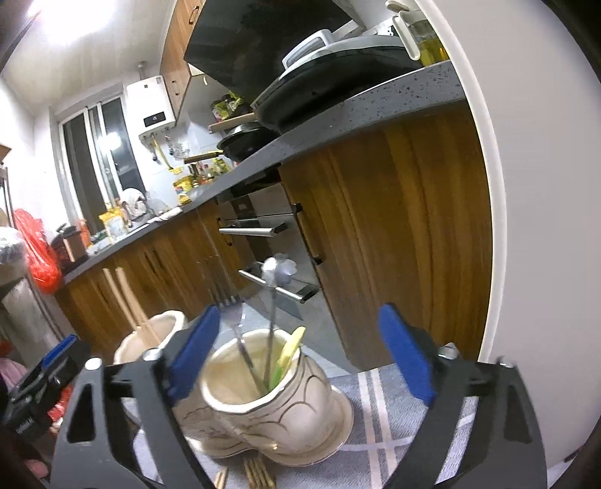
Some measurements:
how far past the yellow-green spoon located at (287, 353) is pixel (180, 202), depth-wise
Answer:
1.532m.
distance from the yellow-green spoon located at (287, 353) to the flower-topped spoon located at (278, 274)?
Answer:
0.060m.
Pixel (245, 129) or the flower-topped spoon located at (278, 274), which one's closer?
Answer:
The flower-topped spoon located at (278, 274).
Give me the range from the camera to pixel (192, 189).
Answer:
1.541m.
